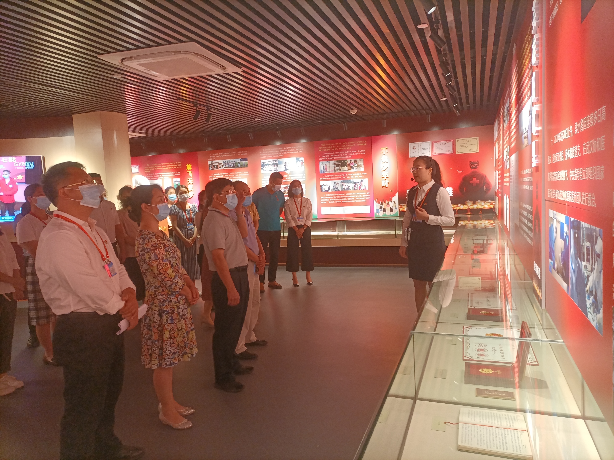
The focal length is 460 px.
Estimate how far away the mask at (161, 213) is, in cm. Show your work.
Edge pixels: (161, 203), (161, 220)
Actual size ~ 11.0 cm
Size in the image = 220 - 203 = 17 px
Depth = focal length * actual size / size in the image = 460 * 11.0 / 17 = 297.6 cm
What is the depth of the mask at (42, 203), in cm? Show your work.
Edge pixels: (35, 203), (51, 203)
Actual size ~ 14.6 cm
Size in the image = 51 - 35 = 16 px
Depth = focal length * actual size / size in the image = 460 * 14.6 / 16 = 419.8 cm
